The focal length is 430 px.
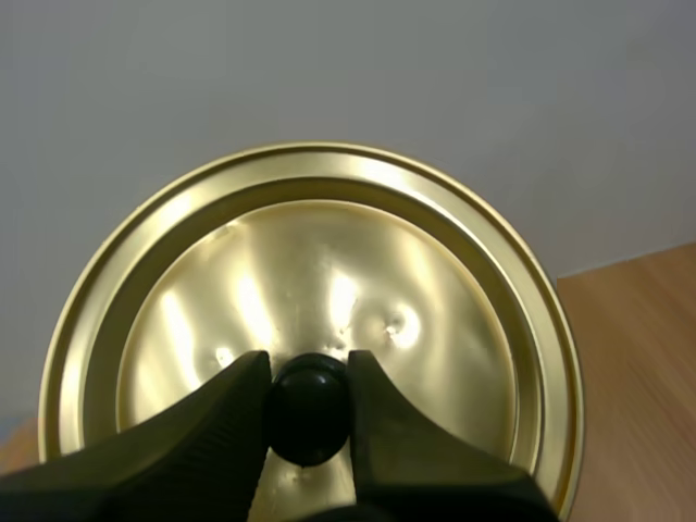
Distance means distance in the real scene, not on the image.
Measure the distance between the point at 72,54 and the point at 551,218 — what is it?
0.408 m

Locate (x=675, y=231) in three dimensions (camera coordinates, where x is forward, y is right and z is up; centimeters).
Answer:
(50.5, 38.6, 3.5)

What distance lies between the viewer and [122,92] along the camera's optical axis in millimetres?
234

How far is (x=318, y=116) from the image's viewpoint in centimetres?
27.8

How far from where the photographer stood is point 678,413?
40.4 centimetres

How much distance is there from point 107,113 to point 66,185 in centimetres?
6.2

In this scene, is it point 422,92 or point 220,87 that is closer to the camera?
point 220,87

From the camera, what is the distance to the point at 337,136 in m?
0.293

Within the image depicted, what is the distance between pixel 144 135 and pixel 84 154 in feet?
0.127

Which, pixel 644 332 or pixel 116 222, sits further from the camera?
pixel 644 332

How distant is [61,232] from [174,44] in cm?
16.3

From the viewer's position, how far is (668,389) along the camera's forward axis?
0.420m

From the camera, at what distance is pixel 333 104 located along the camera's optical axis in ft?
0.900

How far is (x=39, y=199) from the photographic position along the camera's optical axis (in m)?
0.271

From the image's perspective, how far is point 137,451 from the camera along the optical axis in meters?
0.064

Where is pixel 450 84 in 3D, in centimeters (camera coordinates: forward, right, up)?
(28.5, 6.4, 11.9)

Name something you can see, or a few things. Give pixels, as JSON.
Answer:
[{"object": "brass-coloured round metal lid", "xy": [326, 262]}]

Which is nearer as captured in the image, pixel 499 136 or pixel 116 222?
pixel 116 222
